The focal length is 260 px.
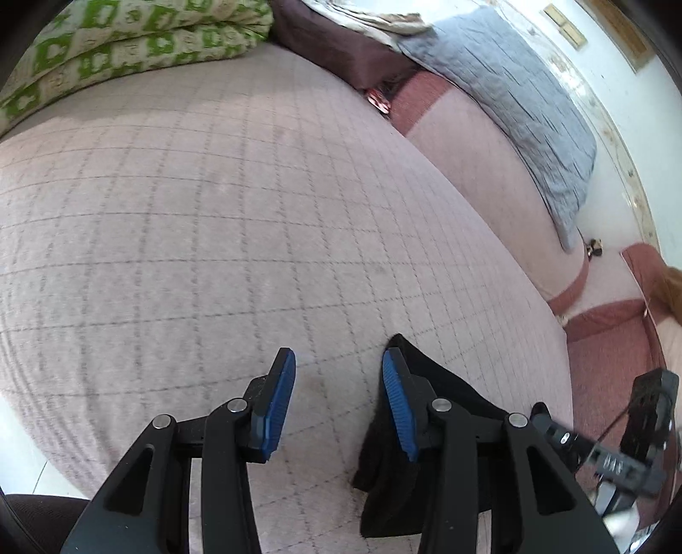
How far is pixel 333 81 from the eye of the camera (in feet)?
1.411

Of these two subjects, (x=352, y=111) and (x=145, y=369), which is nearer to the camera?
(x=145, y=369)

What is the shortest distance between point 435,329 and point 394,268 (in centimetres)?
7.1

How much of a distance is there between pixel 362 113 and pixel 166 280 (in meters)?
0.463

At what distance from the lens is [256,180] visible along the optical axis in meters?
0.200

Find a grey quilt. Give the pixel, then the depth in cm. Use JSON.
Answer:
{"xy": [511, 98], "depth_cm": 38.3}

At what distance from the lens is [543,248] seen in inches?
21.35

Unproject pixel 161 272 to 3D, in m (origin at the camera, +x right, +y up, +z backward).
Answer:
(-0.100, 0.007, -0.123)

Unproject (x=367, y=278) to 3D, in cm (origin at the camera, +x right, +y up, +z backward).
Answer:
(2.3, 0.5, -21.8)

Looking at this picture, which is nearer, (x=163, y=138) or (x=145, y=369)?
(x=145, y=369)

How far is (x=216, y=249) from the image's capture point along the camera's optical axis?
15.1 cm

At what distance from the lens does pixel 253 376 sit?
12.9 cm

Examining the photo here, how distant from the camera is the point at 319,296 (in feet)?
0.596

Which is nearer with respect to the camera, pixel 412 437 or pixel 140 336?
pixel 412 437

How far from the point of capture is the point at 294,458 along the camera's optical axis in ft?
0.386

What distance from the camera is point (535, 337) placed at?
1.330 feet

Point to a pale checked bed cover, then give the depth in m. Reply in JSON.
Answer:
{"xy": [212, 238], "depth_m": 0.153}

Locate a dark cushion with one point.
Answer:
(336, 38)

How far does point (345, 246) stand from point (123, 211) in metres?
0.177

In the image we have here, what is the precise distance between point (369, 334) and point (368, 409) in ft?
0.185

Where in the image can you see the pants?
(451, 396)
